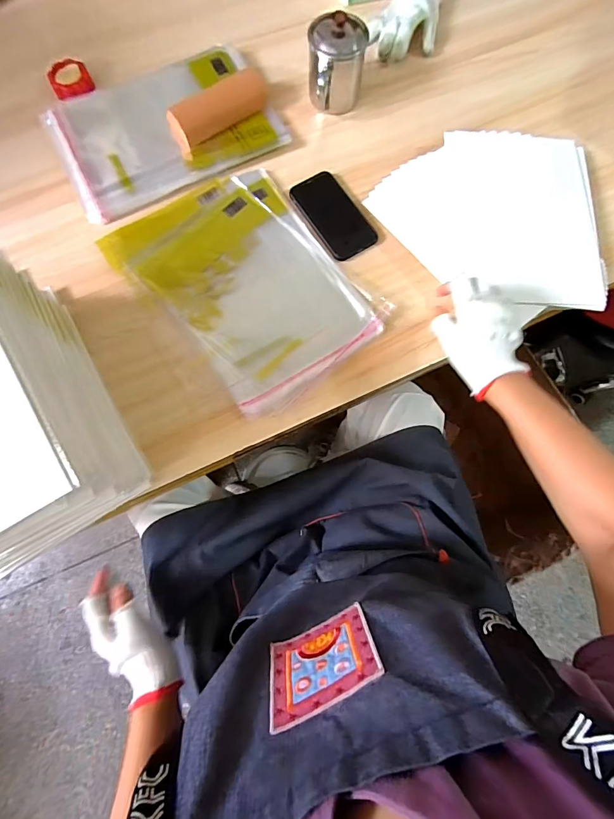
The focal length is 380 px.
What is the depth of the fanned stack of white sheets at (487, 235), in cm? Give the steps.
Opposite edges: (364, 206), (594, 207)
Real span across the view ~ 34.1 cm
Span in the image = sqrt((594 - 364)**2 + (207 - 206)**2) = 230 px
Depth = focal length * real span / span in the image = 380 * 34.1 / 230 = 56.3 cm
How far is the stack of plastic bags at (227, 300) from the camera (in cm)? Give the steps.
Opposite edges: (174, 201), (317, 377)
Real span across the view ~ 33.4 cm
Span in the image = sqrt((317 - 174)**2 + (377 - 201)**2) = 227 px
Depth = focal length * real span / span in the image = 380 * 33.4 / 227 = 55.9 cm
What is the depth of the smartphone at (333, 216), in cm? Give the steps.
Opposite edges: (304, 180), (361, 253)
Real span across the view ~ 14.0 cm
Span in the image = sqrt((361 - 304)**2 + (253 - 180)**2) = 93 px
Depth = focal length * real span / span in the image = 380 * 14.0 / 93 = 57.2 cm
